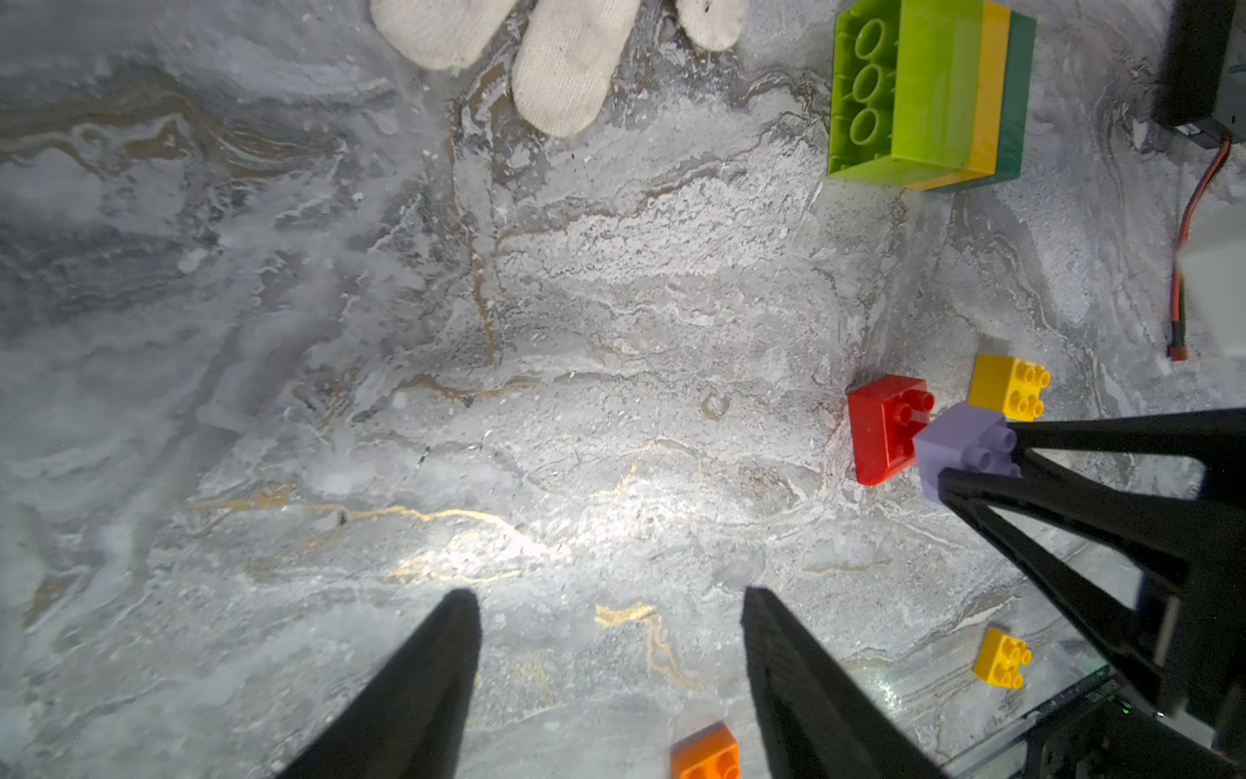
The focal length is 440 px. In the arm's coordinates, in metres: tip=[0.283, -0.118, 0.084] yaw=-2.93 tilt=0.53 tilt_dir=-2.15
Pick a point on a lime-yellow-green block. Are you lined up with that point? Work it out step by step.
Lime-yellow-green block: at (936, 89)
Spot straight below the gripper: (536, 493)
Error right in the image ≈ 0.160 m
Error up in the image ≈ 0.149 m
Image right, in the arm's axes = (cos(yaw), sin(yaw)) = (cos(-2.93), sin(-2.93)) = (-0.978, -0.210)
Image up, in the arm's axes = (-sin(yaw), cos(yaw)) = (0.210, -0.978)
Move = error right × image right + error up × image up = 0.160 × (-0.978, -0.210) + 0.149 × (0.210, -0.978) = (-0.125, -0.179) m
Target = tip + move = (0.283, -0.118) + (-0.125, -0.179) = (0.158, -0.297) m
Length of the move = √((-0.125)² + (-0.179)²) = 0.218 m
Lined up (within 0.02 m)? 0.218 ≥ 0.02, so no
